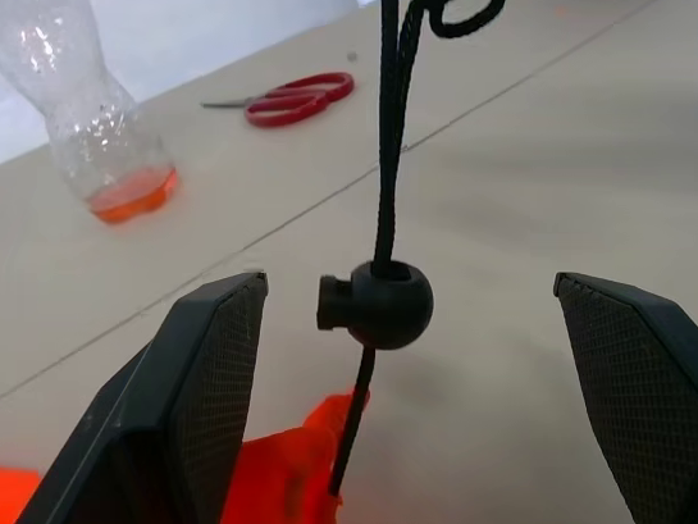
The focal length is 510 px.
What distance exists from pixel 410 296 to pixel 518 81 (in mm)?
283

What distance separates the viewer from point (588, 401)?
88mm

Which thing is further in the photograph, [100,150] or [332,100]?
[332,100]

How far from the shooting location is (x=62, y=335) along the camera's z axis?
0.237m

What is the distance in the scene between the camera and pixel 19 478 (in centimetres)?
16.7

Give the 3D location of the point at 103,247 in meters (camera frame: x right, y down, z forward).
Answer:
(-0.146, -0.008, 0.304)

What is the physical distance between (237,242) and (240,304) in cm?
17.6

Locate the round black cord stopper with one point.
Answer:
[382, 304]

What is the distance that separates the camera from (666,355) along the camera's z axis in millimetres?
66

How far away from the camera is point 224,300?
0.081 m

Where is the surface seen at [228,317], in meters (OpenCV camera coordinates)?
(-0.019, 0.009, 0.081)

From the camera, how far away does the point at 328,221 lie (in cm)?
25.3

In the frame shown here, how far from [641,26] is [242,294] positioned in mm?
392

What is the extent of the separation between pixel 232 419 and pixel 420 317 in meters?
0.040

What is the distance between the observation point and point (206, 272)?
246mm

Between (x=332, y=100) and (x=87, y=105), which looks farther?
(x=332, y=100)

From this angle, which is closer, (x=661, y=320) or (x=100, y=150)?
(x=661, y=320)

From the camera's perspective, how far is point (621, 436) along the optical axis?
7.6cm
